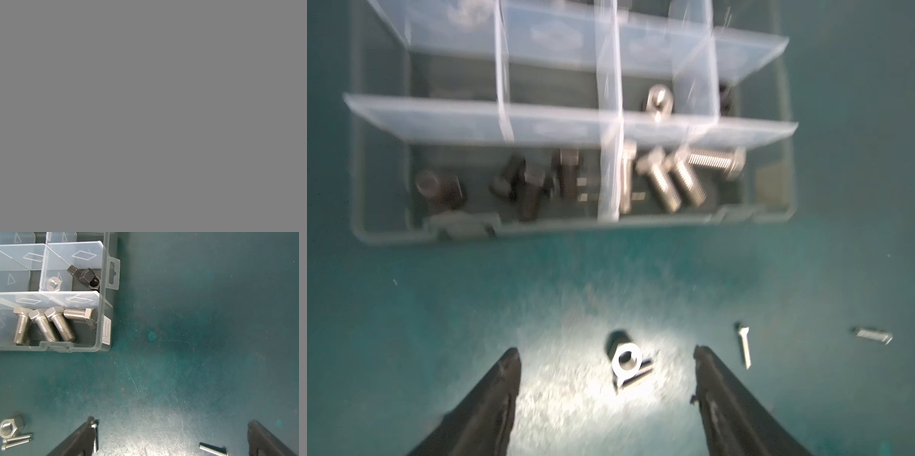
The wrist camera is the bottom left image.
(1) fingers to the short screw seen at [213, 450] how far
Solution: 15.9 cm
